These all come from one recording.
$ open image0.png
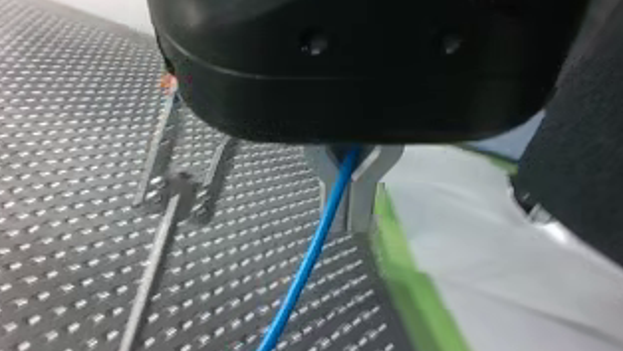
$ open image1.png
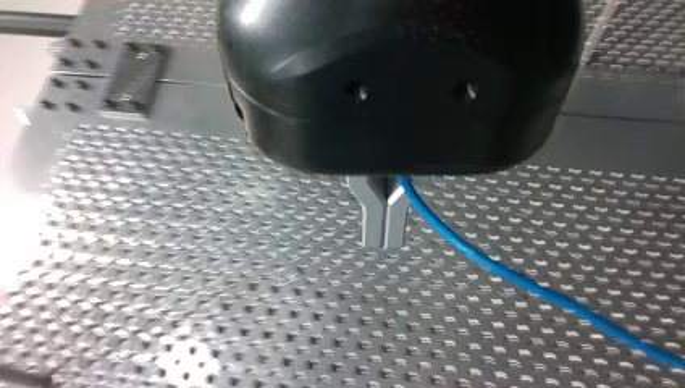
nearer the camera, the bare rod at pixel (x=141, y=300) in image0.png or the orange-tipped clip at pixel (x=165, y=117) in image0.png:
the orange-tipped clip
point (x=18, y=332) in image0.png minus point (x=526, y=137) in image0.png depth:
-786 millimetres
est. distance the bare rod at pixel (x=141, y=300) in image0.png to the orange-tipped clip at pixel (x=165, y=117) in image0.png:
92 millimetres
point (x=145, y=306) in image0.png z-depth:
278 millimetres
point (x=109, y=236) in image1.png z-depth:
460 millimetres
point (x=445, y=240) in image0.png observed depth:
615 millimetres
